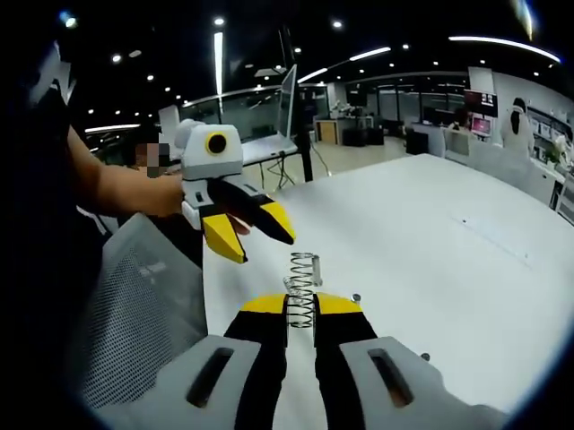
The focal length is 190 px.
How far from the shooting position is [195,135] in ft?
0.59

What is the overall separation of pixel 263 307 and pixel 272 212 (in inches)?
4.33

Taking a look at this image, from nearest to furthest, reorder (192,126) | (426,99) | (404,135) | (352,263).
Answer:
(192,126)
(352,263)
(426,99)
(404,135)

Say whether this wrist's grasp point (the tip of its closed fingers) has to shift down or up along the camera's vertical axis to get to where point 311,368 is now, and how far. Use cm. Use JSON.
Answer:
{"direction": "down", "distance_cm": 12.4}

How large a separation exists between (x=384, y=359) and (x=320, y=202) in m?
0.51

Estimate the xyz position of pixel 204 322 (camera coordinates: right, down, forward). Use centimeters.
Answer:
(-15.4, 18.9, 25.7)

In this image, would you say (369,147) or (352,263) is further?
(369,147)

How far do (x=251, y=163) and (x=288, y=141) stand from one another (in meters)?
0.14

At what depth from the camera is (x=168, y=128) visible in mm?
4223

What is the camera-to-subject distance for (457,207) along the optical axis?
39.9 centimetres

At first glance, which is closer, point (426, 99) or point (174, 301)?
point (174, 301)

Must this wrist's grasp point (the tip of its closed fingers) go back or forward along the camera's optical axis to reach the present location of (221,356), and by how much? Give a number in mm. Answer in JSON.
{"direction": "back", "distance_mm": 76}

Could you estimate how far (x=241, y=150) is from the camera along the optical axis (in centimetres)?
21.7

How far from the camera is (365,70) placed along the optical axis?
14.356 ft

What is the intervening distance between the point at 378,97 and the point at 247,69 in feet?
12.78

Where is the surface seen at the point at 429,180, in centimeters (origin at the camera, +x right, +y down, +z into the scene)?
(50.8, -11.9, 58.1)

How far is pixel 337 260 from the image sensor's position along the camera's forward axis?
331 millimetres

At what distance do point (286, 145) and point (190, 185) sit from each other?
0.40 m

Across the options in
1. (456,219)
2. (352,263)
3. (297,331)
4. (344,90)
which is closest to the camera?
(297,331)

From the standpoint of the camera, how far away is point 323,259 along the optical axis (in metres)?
0.34

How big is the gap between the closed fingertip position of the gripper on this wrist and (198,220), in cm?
11.0

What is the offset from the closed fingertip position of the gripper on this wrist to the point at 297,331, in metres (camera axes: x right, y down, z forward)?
(0.000, 0.099, 0.093)

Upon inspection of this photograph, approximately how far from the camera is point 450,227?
0.34 m

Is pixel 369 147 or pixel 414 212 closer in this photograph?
pixel 414 212

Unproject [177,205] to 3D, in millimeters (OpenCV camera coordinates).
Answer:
(-190, -11, 267)

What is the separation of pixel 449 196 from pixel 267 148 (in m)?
0.61

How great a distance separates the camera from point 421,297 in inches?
8.61
